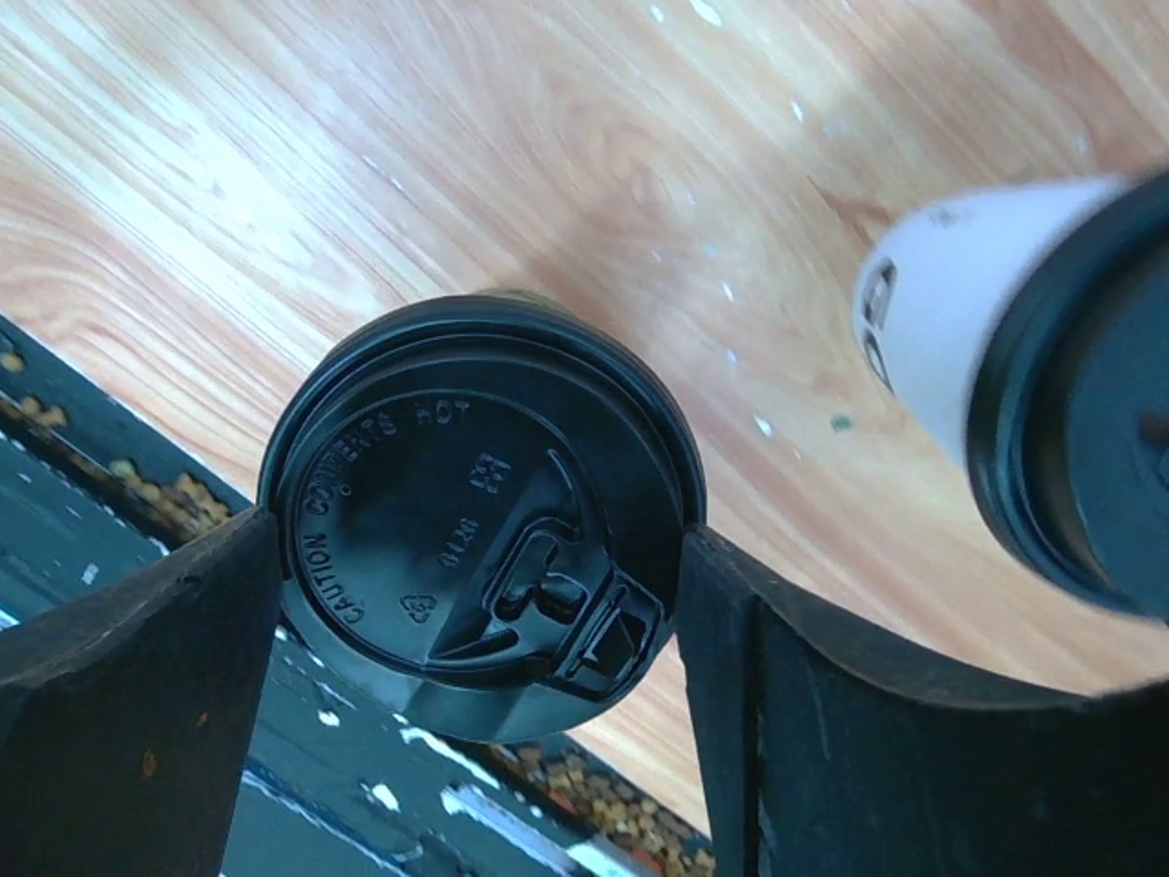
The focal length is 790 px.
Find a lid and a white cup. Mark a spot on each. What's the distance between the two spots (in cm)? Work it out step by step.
Lid: pixel (479, 492), depth ≈ 14.0 cm
White cup: pixel (952, 260), depth ≈ 18.0 cm
Difference across the image ≈ 11.9 cm
Depth difference = 18.0 - 14.0 = 4.0 cm
Total distance = √(difference across the image² + depth difference²) = √(11.9² + 4.0²) = 12.6 cm
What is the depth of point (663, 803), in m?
0.315
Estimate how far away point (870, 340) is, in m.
0.224
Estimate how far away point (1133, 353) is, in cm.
12.8
